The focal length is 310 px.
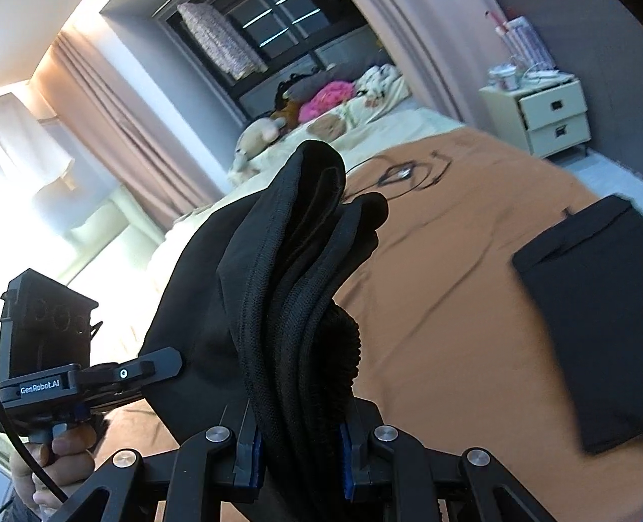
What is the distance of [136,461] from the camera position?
55mm

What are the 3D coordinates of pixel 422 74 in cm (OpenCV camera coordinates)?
(50.2, -92.1, 131.0)

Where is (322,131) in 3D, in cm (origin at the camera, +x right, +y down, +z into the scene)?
(1.3, -72.2, 167.5)

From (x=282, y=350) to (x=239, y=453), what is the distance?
3.0 cm

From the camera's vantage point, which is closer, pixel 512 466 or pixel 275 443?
pixel 275 443

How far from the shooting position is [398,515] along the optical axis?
4.6cm

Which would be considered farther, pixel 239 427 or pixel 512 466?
pixel 512 466

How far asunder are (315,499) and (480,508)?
0.050 metres

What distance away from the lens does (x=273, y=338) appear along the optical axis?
84 millimetres

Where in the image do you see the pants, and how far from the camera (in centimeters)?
[293,299], 8.6 centimeters

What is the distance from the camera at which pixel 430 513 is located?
0.150 ft

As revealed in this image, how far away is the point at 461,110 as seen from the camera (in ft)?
4.528

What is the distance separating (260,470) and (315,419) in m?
0.021

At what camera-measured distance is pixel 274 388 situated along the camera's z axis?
8.0cm

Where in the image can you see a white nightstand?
(549, 112)

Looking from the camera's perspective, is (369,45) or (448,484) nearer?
(448,484)

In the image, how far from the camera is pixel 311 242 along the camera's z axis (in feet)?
0.313

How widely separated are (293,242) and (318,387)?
4.3 cm

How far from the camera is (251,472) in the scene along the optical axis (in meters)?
0.063
